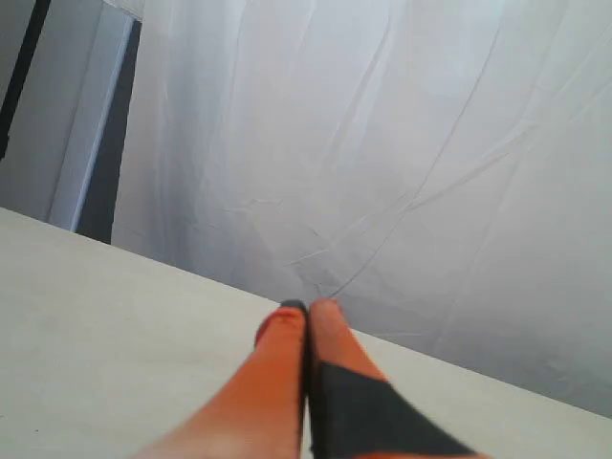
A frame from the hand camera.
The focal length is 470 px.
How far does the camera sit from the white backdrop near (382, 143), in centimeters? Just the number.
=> 72.9
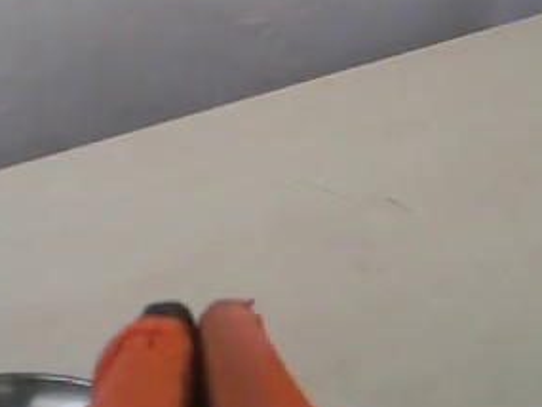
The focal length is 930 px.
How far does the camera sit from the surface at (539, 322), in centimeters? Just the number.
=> 58.0
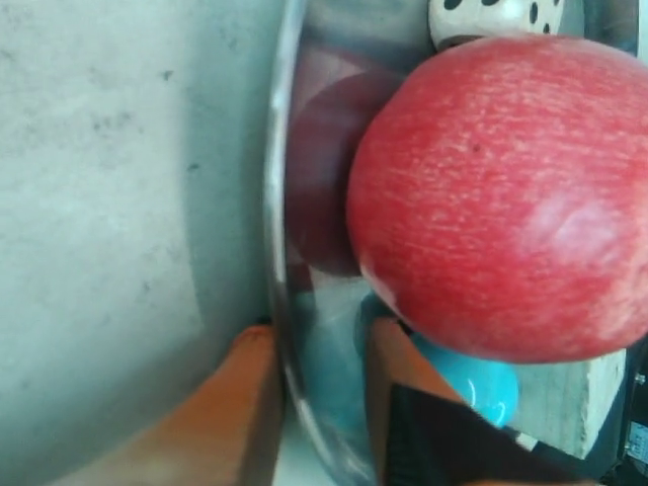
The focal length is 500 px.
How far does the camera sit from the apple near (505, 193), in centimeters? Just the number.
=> 9.0
